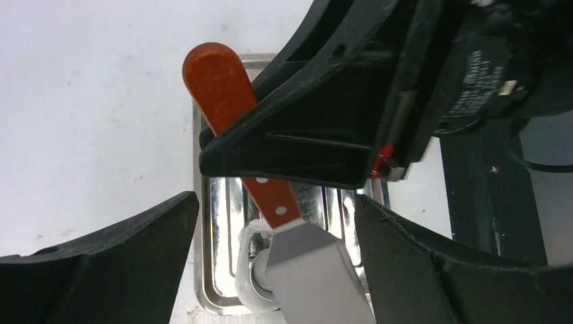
From the jaws, how far left or right is the red-brown wooden handle near x=219, y=87, in meters? Just the number. Positive means right. -0.023
Determine the axial distance between the fingertips and the red-brown wooden handle near x=219, y=87. In meters, please. Just the number. 0.023
